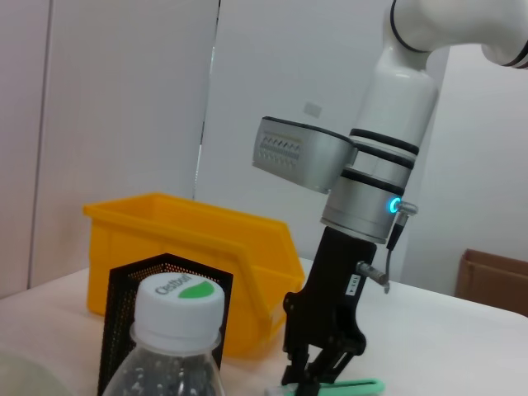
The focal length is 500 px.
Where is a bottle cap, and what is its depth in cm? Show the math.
Pixel: (178, 305)
Endpoints: (136, 309), (223, 316)
Apparent size = √((223 − 136)² + (316 − 309)²) = 87 px
True size ≈ 3.1 cm
Depth = focal length × true size / apparent size = 500 × 3.1 / 87 = 17.8 cm
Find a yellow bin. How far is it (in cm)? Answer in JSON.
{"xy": [136, 228], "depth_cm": 50.0}
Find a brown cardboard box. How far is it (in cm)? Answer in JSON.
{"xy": [492, 280], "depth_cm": 239.3}
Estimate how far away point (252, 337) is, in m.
0.487
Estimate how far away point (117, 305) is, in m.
0.380
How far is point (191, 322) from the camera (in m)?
0.170
